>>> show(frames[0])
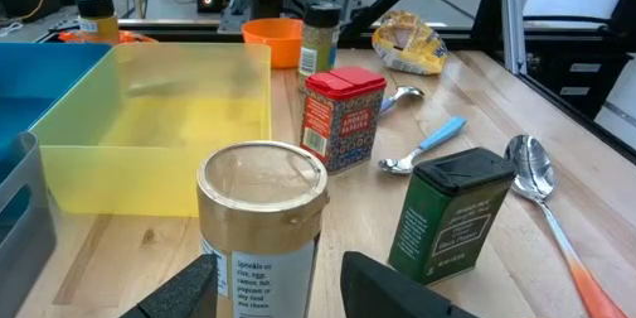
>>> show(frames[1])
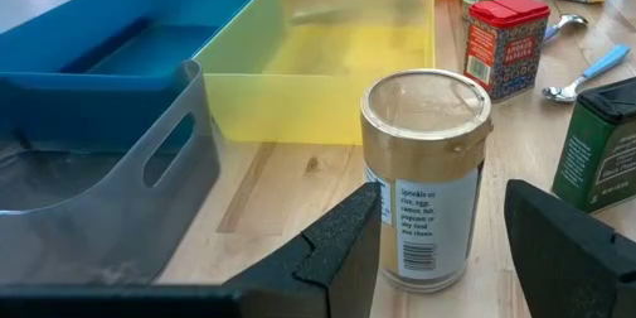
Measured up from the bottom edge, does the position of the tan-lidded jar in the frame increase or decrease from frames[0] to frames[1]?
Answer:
increase
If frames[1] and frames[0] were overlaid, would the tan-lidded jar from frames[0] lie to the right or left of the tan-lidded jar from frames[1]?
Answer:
left
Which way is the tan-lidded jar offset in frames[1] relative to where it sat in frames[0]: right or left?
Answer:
right
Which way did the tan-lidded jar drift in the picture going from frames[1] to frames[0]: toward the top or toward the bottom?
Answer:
toward the bottom
